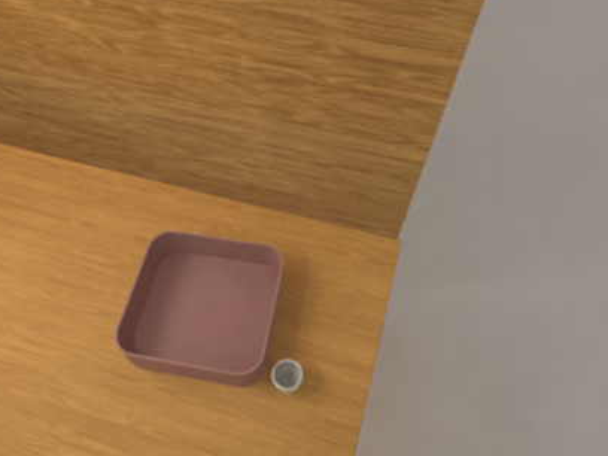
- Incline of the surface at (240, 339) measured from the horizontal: 0°
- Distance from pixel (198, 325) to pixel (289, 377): 22.5 cm
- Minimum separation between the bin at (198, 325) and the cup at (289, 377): 2.1 cm
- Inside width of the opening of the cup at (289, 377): 5.2 cm
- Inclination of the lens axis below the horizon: 56°
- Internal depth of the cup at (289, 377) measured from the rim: 5.5 cm
